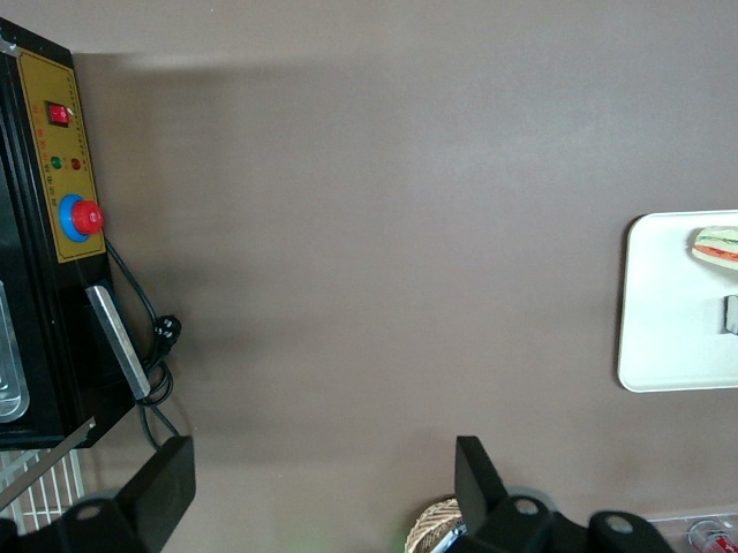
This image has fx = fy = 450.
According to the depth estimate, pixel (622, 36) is 556 mm from the camera.
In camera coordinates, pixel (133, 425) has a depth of 653 mm.
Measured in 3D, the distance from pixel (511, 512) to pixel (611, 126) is 615 mm.
